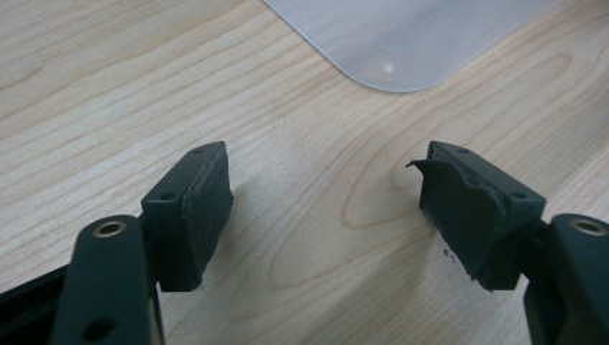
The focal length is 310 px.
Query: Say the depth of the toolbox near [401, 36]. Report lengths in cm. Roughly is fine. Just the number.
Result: 14
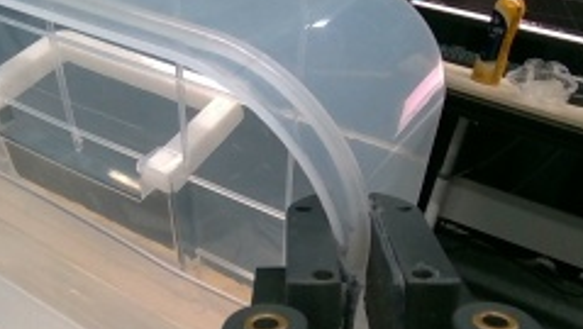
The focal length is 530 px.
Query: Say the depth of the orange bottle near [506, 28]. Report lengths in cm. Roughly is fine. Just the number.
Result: 114
